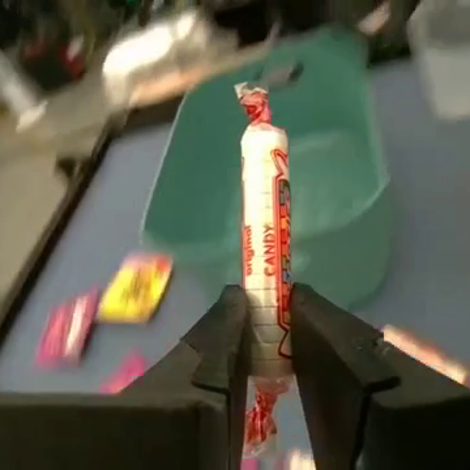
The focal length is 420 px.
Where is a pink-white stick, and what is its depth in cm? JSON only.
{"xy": [264, 248], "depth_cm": 10.4}
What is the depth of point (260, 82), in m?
0.477
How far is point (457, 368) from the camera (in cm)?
27.9
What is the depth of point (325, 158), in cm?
48.4
